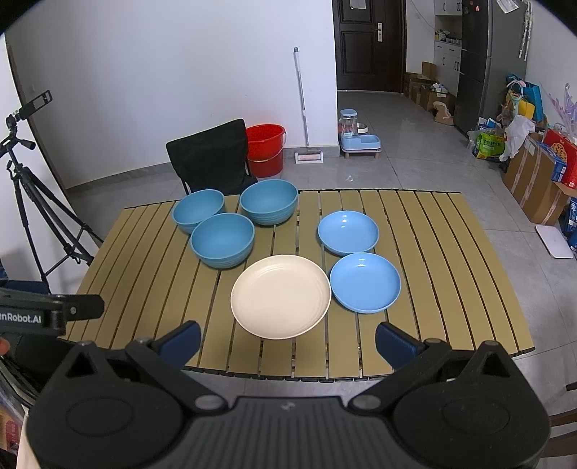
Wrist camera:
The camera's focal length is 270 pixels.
The distance from the camera to the white plate at (281, 297) is 52.1 centimetres.
The true width of the white plate at (281, 297) is 19.2 centimetres.
distance from the white plate at (281, 297) to the blue plate at (365, 282) is roughly 16.9 centimetres
